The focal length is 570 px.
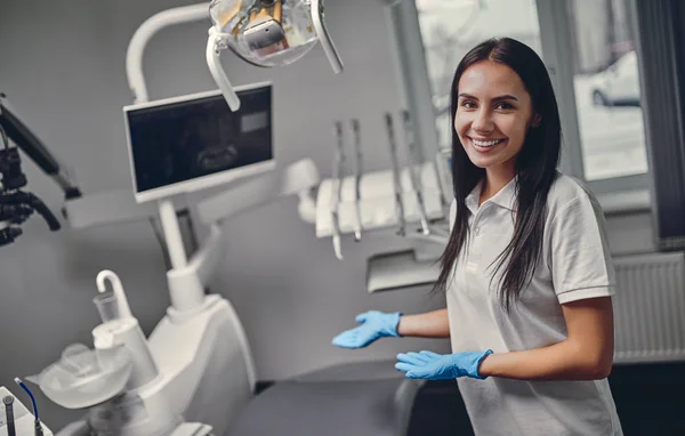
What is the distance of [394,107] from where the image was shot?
2266mm

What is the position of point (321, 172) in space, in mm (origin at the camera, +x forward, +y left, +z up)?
(2391, 89, 189)

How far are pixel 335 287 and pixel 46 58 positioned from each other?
1493 mm

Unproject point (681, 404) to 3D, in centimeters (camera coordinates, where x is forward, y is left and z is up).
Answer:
(201, -119, -66)

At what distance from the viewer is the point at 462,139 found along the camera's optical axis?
113cm

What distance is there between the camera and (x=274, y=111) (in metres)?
2.38

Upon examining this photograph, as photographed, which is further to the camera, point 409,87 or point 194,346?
point 409,87

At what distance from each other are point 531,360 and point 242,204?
1.21 meters

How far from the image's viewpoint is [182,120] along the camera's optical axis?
1691 mm

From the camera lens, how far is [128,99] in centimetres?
238

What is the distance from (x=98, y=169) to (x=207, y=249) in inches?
27.5

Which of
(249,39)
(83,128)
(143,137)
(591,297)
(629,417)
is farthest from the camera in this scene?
(83,128)

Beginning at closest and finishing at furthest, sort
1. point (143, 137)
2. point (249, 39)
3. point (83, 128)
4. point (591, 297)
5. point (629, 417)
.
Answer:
point (591, 297) < point (249, 39) < point (143, 137) < point (629, 417) < point (83, 128)

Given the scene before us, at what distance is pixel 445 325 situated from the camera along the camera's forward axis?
1.37m

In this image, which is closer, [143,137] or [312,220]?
[143,137]

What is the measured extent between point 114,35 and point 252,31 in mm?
1413

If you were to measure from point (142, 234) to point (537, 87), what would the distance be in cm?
184

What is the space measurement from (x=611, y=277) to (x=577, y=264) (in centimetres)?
6

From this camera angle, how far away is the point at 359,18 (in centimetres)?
221

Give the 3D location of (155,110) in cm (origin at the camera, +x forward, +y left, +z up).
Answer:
(161, 53, 30)

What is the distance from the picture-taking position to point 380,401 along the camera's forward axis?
66.7 inches

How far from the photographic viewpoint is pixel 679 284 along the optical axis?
2059 millimetres
